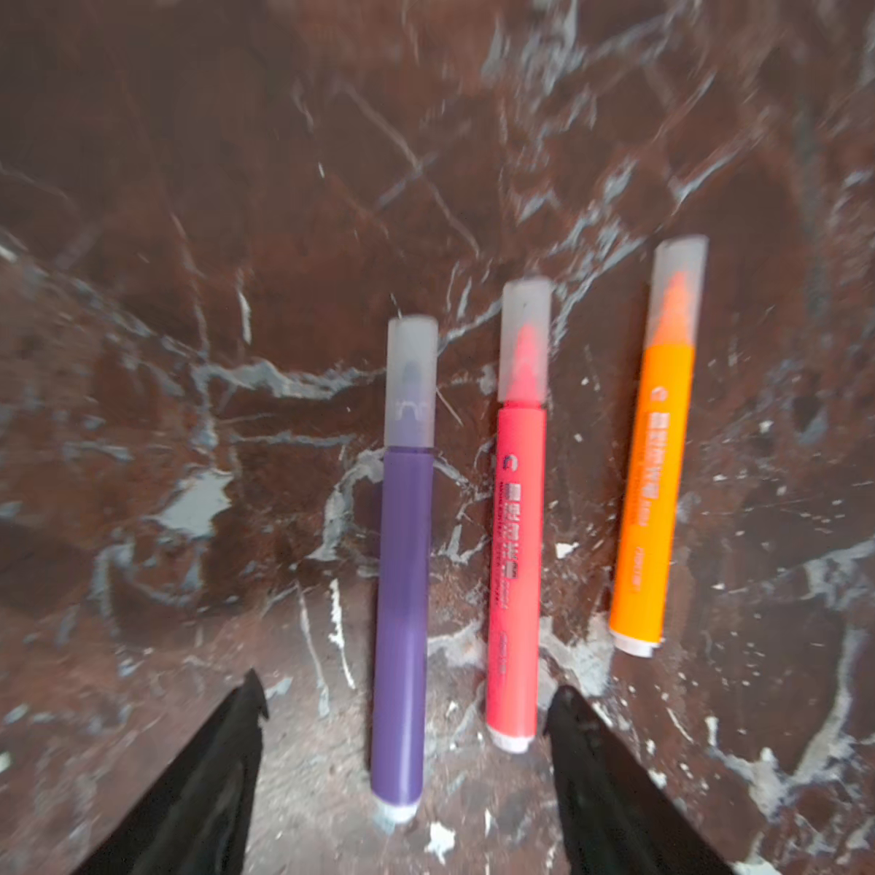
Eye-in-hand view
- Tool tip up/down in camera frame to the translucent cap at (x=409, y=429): Up
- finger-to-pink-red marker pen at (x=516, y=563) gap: 6.8 centimeters
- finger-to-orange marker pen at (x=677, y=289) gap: 15.7 centimeters
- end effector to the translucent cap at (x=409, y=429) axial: 6.9 centimeters
